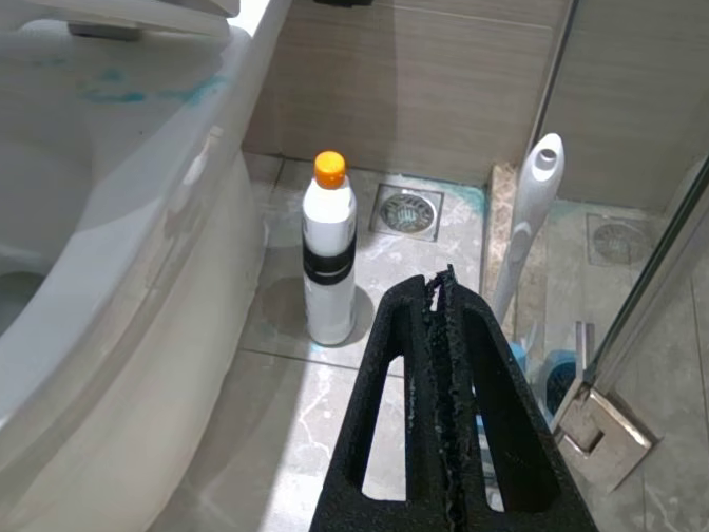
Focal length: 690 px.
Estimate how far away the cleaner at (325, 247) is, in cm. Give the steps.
Real size: about 6.0 cm
Endpoints: (302, 248), (356, 247)
Size in the image = sqrt((356 - 302)^2 + (248 - 247)^2) = 54 px
Distance = focal length * real size / size in the image = 690 * 6.0 / 54 = 76.7 cm
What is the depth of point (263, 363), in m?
0.868
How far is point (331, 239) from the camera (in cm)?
73.0
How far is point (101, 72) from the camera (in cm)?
54.6
